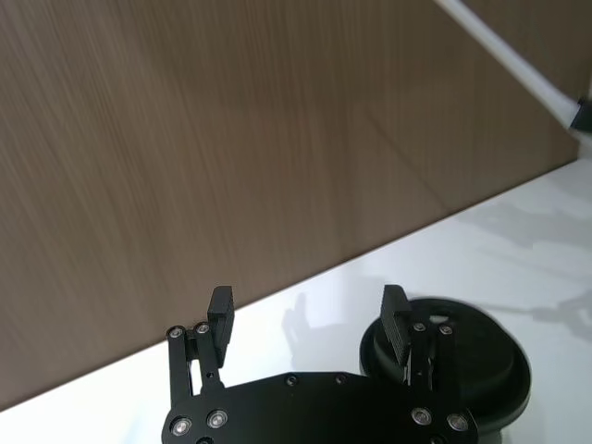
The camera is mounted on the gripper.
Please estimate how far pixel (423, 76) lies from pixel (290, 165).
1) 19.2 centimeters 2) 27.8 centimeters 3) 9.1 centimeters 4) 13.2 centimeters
1) 19.2 centimeters
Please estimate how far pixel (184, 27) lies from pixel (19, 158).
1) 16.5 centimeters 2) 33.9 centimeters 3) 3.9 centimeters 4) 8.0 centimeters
1) 16.5 centimeters
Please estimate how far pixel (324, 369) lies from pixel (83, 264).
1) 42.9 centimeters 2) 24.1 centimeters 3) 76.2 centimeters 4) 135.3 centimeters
2) 24.1 centimeters
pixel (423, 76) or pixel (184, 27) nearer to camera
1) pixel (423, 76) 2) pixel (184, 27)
2) pixel (184, 27)
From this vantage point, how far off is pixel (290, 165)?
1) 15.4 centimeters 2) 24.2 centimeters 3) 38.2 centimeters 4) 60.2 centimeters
3) 38.2 centimeters
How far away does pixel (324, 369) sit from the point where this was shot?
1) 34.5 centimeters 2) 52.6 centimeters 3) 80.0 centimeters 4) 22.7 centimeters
1) 34.5 centimeters
